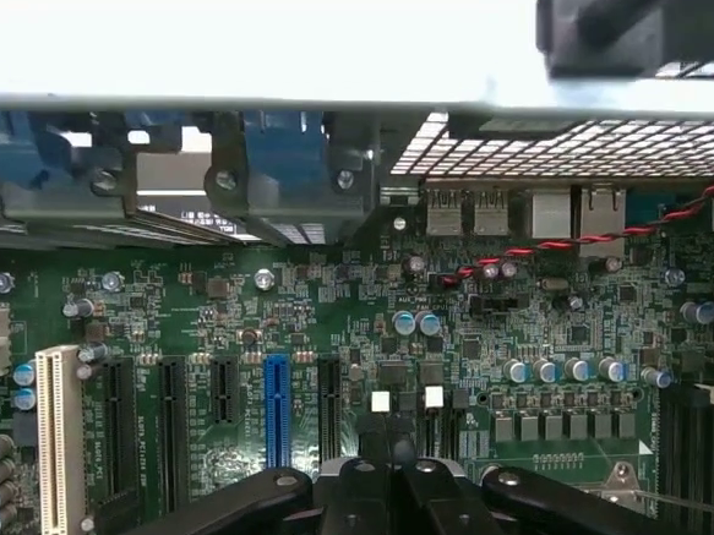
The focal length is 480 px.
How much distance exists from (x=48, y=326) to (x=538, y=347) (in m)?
0.197

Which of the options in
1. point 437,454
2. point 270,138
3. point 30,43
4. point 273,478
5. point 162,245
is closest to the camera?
point 30,43

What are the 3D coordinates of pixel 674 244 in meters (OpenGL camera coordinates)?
(0.135, 0.010, -0.203)

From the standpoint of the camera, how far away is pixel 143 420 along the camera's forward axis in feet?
0.621

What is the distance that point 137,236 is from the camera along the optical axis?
0.440ft

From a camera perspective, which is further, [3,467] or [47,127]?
[3,467]

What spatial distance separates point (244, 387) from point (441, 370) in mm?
79

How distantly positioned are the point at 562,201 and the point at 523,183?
18 millimetres

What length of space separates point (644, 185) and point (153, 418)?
0.205 m

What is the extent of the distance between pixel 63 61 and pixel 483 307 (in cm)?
16.5

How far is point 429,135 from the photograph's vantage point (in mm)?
113

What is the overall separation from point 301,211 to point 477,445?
0.499ft

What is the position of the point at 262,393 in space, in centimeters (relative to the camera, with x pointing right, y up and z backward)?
(-3.8, -5.1, -19.2)

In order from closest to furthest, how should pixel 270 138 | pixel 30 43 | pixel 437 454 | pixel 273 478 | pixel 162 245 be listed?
1. pixel 30 43
2. pixel 270 138
3. pixel 273 478
4. pixel 162 245
5. pixel 437 454

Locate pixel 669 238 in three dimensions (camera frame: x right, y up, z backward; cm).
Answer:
(13.3, 1.3, -20.3)

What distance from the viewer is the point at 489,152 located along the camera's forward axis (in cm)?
12.9

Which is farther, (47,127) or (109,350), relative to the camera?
(109,350)

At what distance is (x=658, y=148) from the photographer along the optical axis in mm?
123

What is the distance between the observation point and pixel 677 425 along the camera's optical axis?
19.8 centimetres

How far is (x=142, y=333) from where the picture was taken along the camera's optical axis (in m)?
0.189

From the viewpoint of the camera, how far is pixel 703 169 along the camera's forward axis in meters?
0.153

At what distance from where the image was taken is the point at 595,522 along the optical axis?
0.083 meters
